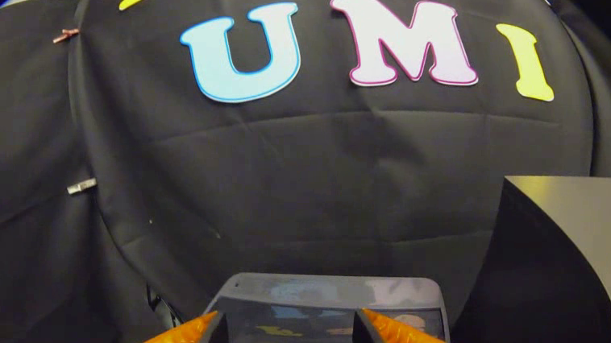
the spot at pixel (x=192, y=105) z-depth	63 centimetres.
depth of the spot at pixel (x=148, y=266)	77 centimetres.
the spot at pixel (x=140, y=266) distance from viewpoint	76 centimetres.
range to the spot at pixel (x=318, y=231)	66 centimetres.
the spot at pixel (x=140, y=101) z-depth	64 centimetres.
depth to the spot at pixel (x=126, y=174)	71 centimetres.
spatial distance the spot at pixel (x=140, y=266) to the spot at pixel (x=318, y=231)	67 centimetres.
